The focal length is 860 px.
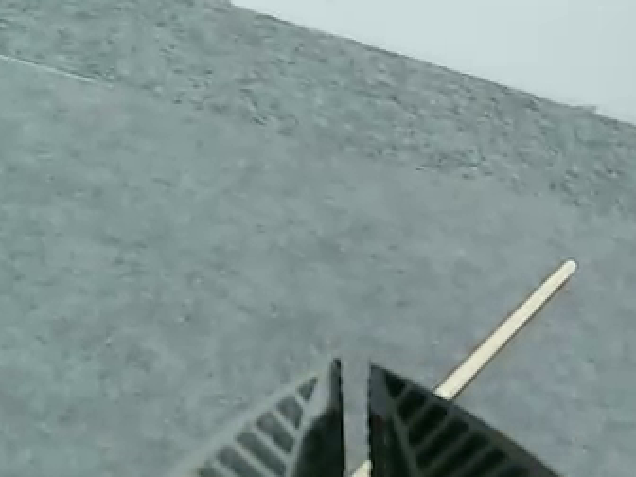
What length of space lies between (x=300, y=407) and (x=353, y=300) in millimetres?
133

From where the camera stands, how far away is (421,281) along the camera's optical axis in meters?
0.264

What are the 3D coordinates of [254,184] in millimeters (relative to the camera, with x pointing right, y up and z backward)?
(-19, 17, -267)

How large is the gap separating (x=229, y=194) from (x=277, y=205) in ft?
0.048

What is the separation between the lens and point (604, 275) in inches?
11.51

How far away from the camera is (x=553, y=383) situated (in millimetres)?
253

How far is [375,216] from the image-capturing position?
10.85 inches

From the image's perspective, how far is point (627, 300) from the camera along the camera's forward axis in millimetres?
288

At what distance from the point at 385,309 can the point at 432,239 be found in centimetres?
3.7

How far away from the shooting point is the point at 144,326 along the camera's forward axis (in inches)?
8.81

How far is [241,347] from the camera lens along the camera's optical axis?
0.229 m

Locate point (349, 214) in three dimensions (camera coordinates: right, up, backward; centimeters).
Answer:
(1.0, 0.7, -27.2)

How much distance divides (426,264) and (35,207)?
0.115 metres

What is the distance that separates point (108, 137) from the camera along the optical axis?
26.2 centimetres

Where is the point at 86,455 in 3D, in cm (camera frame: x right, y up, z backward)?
(-5.2, -4.9, -19.9)

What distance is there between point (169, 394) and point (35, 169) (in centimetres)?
7.8

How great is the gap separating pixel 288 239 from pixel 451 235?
0.059 meters

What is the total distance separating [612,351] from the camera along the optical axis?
0.270 m
